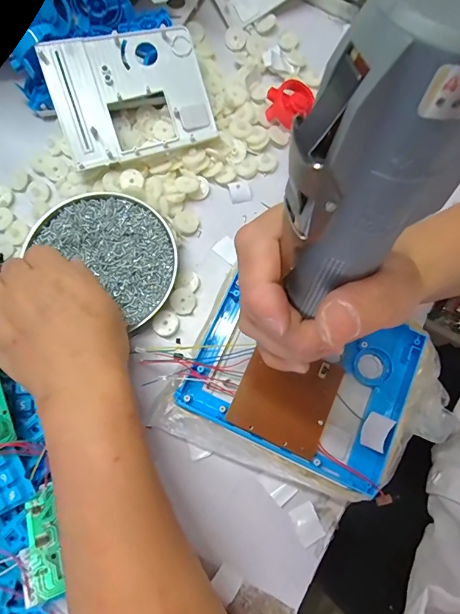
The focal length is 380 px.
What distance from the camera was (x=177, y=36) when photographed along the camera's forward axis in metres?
0.361

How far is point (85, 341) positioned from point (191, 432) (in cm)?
11.3

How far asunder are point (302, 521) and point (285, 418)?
0.093 meters

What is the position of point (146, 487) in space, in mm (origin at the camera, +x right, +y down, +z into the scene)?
(-47, 101, 211)

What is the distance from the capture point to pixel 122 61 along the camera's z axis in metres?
0.358

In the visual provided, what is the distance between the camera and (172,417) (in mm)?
295

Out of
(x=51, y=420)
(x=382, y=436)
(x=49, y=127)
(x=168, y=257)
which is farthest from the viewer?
(x=49, y=127)

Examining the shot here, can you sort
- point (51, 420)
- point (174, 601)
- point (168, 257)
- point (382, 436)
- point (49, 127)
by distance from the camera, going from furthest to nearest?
point (49, 127), point (168, 257), point (382, 436), point (51, 420), point (174, 601)

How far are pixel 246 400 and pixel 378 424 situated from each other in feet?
0.340

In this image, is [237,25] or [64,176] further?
[237,25]

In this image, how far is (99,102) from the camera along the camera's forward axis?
0.356 metres

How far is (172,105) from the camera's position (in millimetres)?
366

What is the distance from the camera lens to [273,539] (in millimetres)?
304

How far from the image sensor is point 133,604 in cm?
18.6

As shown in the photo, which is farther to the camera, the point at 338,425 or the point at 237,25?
the point at 237,25

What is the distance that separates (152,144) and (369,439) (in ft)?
1.100

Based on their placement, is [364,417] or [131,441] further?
[364,417]

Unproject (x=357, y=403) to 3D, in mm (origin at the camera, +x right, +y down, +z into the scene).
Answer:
(103, 78, 304)

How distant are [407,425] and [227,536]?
0.170 m

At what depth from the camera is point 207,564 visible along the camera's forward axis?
29.9cm

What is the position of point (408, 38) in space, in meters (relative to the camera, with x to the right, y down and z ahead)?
(0.034, -0.051, 0.072)

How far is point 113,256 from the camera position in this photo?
13.75 inches

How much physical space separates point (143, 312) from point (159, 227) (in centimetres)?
7.9
